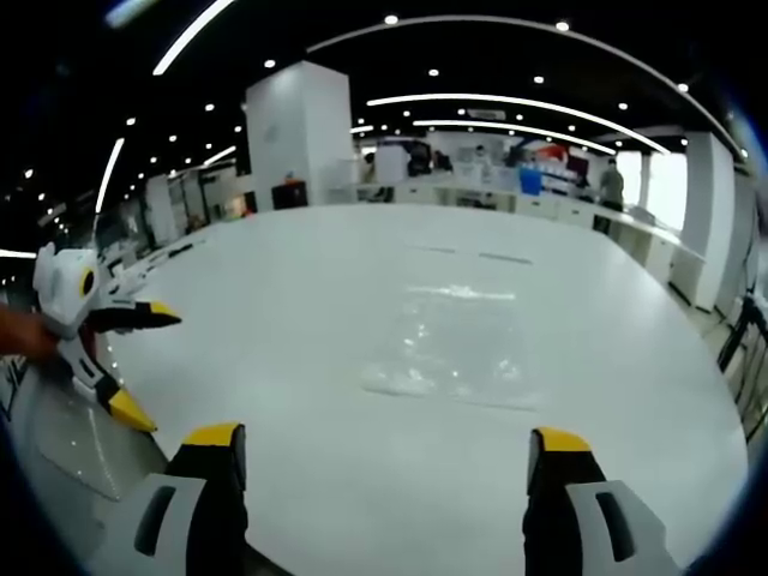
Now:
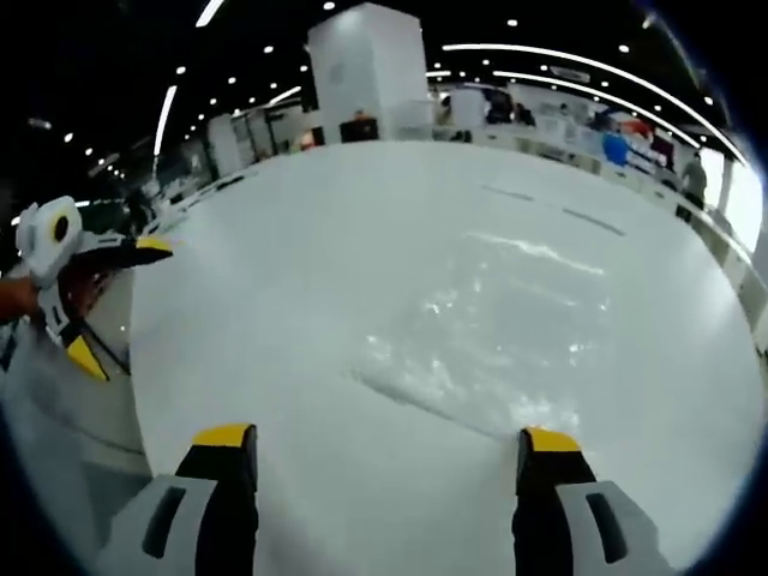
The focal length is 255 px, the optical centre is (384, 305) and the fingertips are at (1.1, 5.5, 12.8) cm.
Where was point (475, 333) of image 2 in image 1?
[430, 362]
